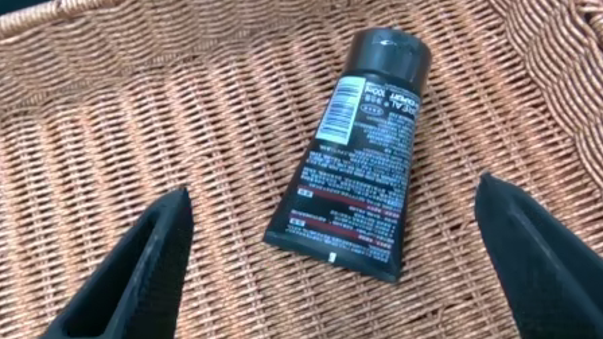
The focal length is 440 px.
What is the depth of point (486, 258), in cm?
24.7
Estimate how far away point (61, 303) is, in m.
0.250
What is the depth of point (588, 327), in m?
0.078
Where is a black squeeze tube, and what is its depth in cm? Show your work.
Location: (338, 219)
Edge pixels: (330, 262), (403, 32)
Apparent span = √((403 - 330)² + (262 - 32)²) = 241 px
Actual span ≈ 13.2 cm
Distance = focal length · actual span / apparent span = 440 · 13.2 / 241 = 24.1 cm
